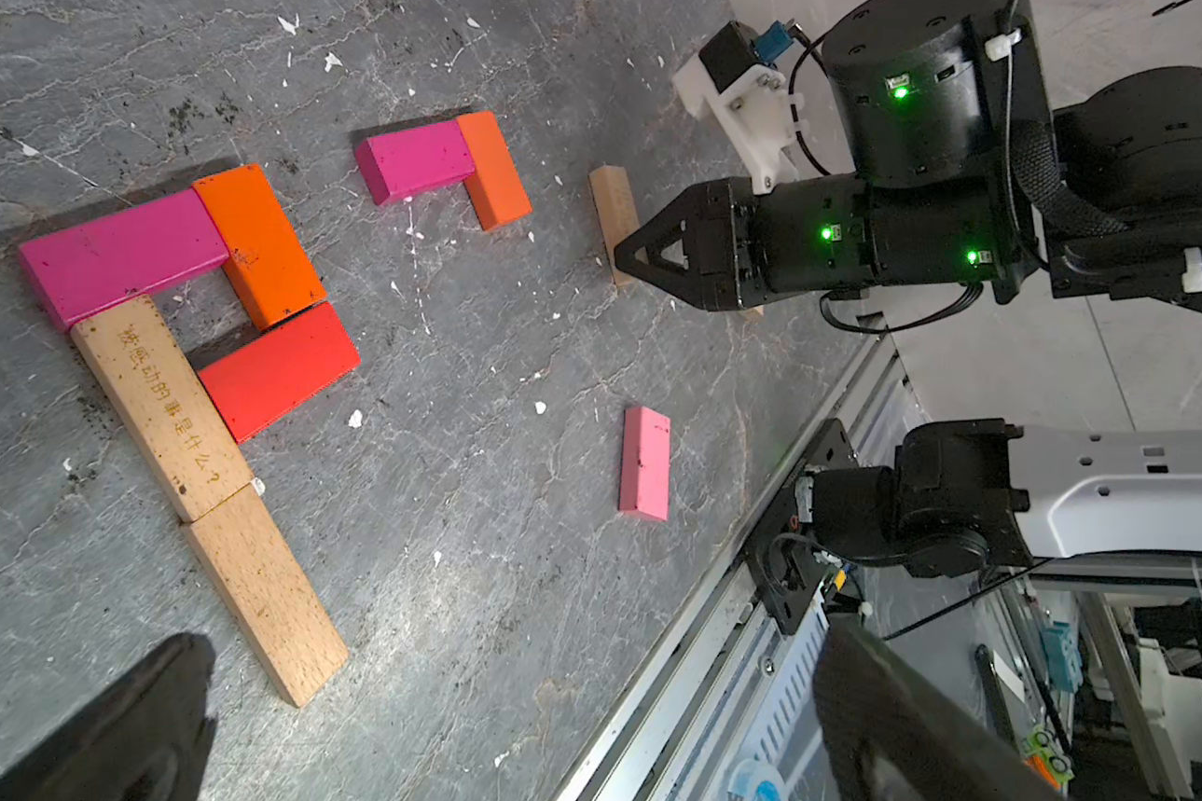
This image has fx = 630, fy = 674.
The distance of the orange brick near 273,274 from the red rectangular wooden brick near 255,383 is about 4 cm.
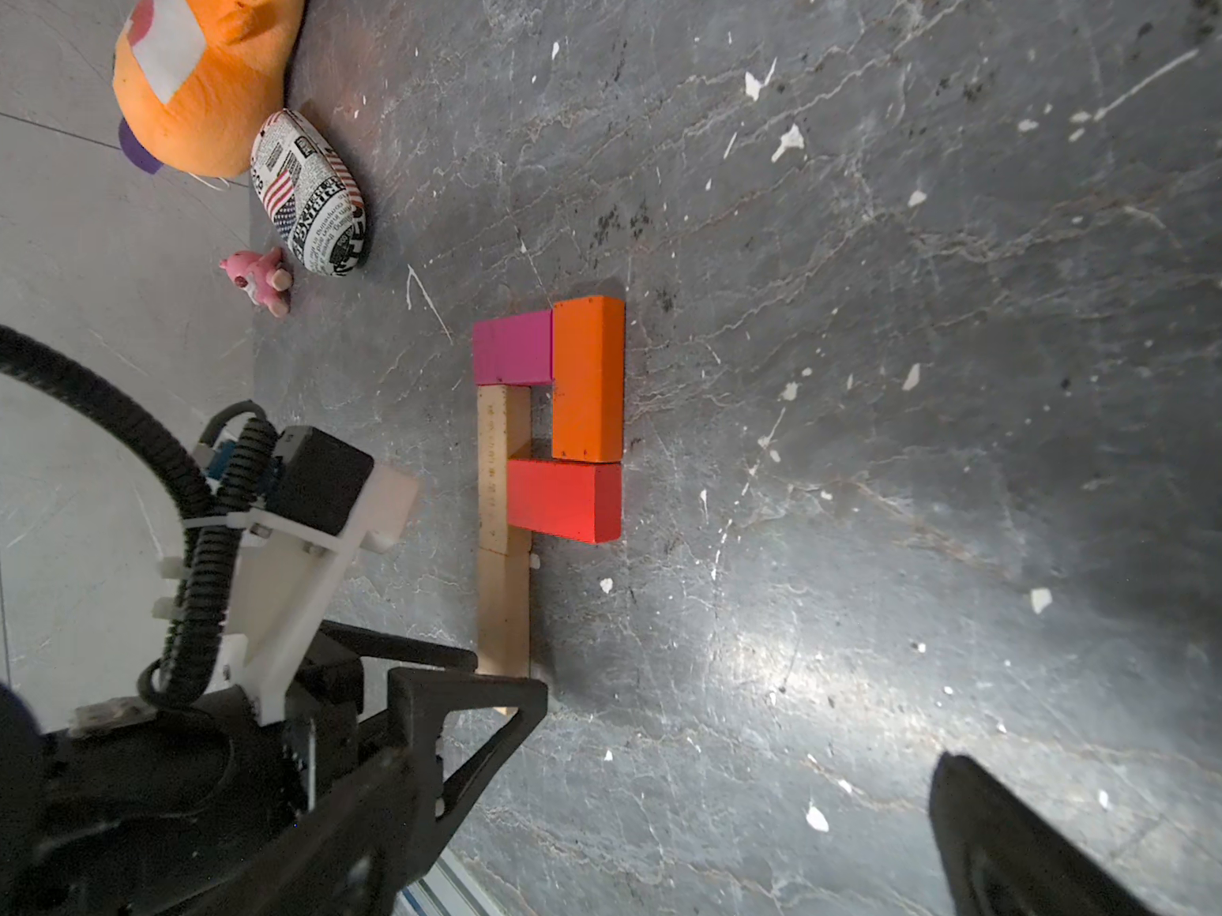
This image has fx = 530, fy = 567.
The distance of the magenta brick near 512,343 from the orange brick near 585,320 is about 5 cm.
